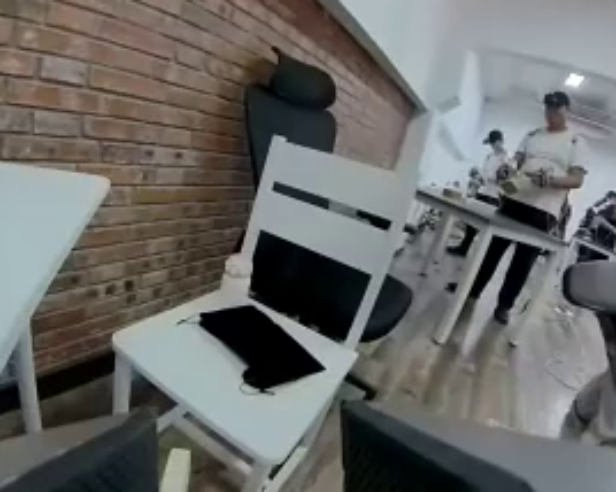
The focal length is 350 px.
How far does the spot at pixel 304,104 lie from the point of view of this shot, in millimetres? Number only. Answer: 1190
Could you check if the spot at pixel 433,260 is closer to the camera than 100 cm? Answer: No
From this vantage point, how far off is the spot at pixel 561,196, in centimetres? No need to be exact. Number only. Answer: 213
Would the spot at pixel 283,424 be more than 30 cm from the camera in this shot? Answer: Yes
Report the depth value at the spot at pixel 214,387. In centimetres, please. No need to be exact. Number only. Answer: 55
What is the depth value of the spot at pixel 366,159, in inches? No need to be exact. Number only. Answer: 93
